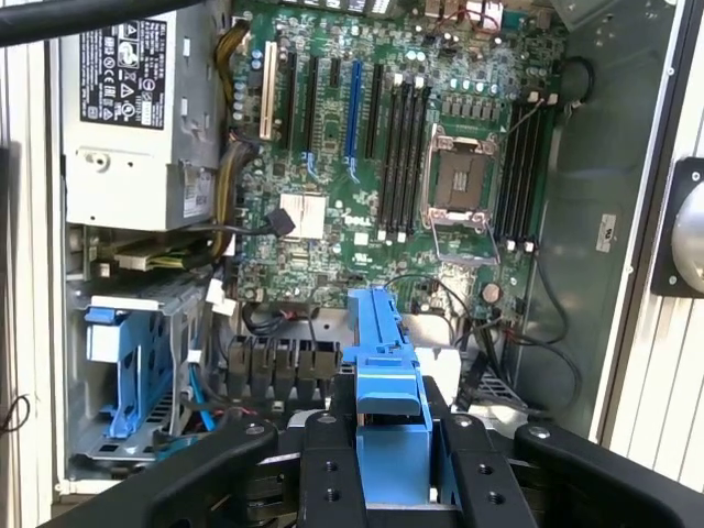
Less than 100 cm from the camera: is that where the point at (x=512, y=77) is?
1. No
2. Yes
2
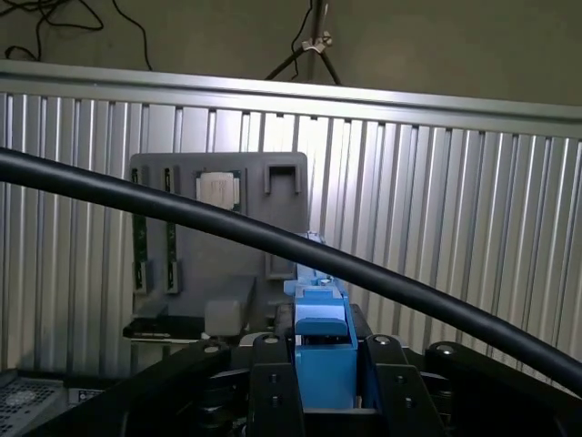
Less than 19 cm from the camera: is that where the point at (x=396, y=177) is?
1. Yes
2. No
2
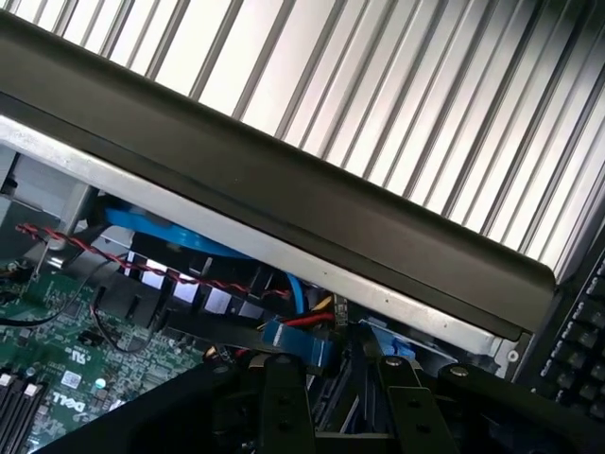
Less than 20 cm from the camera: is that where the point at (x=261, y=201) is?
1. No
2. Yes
2
